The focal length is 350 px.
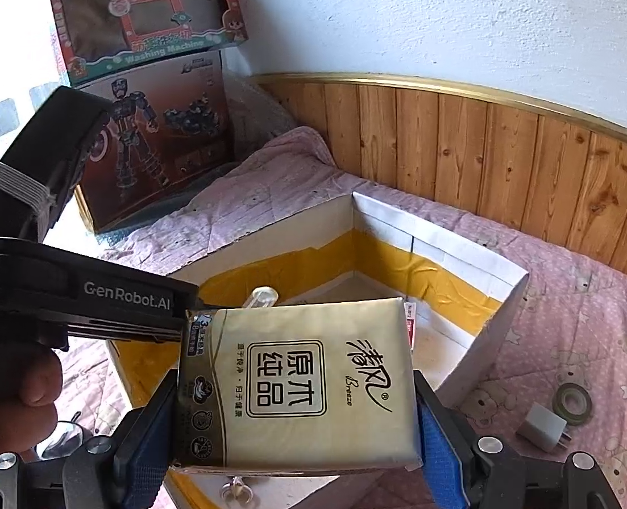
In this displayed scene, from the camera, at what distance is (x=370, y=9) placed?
21.70 inches

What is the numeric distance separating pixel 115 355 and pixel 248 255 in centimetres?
16.2

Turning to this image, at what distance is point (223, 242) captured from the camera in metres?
0.58

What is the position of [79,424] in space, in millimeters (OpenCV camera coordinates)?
(-252, 179, 282)

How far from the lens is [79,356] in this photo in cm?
36.9

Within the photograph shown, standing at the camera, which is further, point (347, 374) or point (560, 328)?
point (560, 328)

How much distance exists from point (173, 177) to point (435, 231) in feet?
2.26

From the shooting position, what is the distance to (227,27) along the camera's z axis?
758 millimetres

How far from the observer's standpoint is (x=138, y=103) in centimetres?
66.0

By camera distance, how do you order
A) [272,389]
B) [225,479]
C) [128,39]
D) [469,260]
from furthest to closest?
[128,39] > [469,260] > [225,479] > [272,389]

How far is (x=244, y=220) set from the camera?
24.96 inches

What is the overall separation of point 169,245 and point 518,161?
0.62 meters

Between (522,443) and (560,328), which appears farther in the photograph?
(560,328)

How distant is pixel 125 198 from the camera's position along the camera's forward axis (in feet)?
2.35

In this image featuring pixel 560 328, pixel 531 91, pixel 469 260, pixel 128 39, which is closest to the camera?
pixel 469 260

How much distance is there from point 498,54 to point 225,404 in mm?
606

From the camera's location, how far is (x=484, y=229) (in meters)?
0.55

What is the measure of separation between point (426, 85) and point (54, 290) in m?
0.64

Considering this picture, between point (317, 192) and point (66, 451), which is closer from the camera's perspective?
point (66, 451)

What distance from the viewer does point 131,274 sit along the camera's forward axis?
0.322ft

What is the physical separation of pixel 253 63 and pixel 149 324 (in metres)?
0.92

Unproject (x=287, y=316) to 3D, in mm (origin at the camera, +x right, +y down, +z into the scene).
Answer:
(-8, 19, 107)

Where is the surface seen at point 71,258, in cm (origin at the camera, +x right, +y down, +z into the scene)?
(-7.1, 0.0, 8.5)
